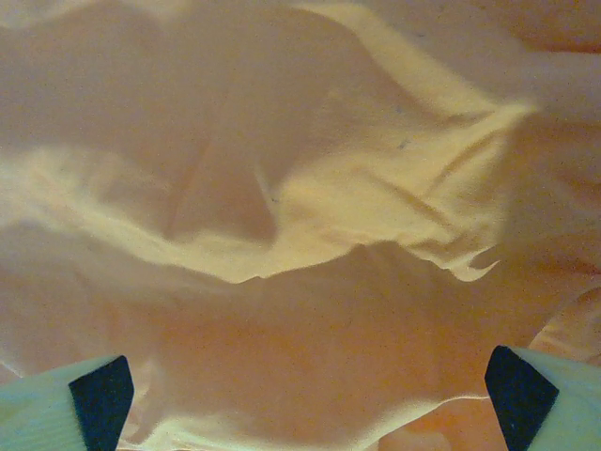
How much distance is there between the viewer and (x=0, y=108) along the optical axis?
16.0cm

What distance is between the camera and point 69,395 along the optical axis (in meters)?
0.072

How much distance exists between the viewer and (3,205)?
161mm

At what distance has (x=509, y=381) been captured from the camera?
8.5 centimetres

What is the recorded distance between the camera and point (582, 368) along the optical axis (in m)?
0.076

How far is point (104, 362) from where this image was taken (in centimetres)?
8.5

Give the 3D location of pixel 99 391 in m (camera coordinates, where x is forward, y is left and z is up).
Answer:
(0.081, 0.046, -0.037)

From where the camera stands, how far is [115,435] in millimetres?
88

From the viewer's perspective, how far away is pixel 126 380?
0.297 feet

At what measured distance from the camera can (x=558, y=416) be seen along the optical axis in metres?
0.069
